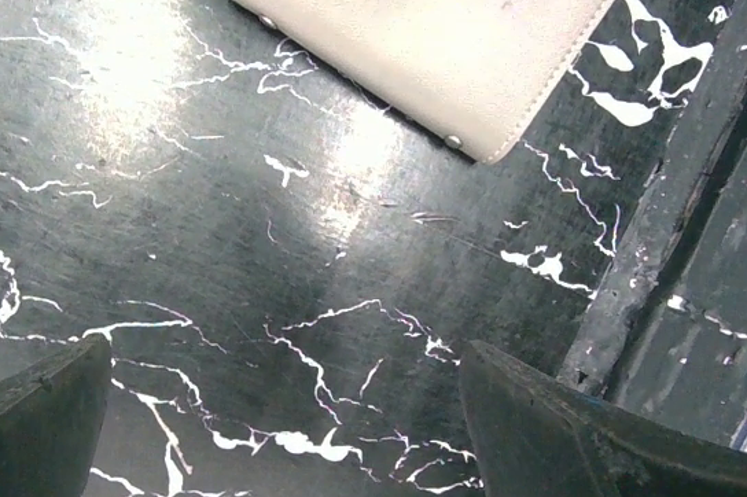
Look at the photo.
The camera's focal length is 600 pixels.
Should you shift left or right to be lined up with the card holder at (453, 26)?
Right

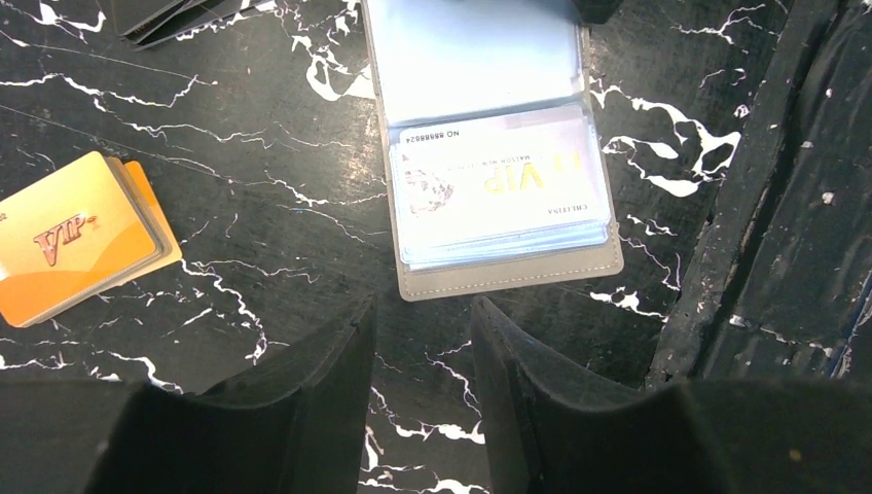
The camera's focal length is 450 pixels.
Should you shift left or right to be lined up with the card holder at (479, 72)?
Right

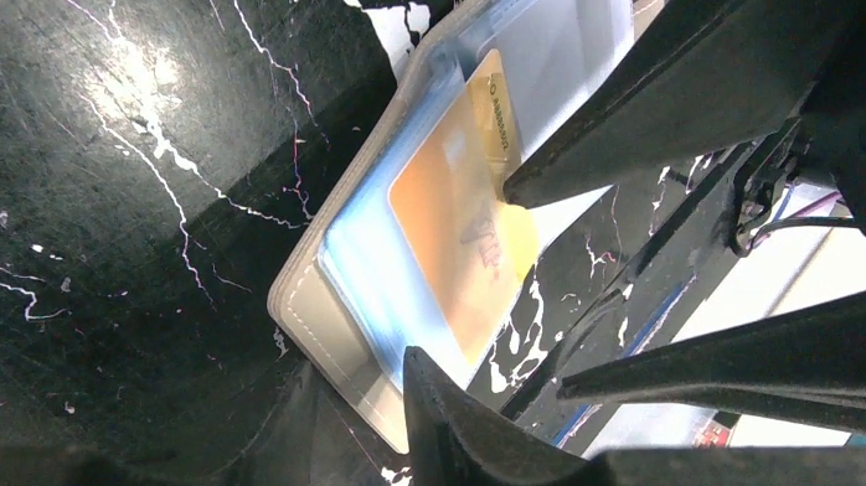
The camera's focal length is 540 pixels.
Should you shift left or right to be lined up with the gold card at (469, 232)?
Right

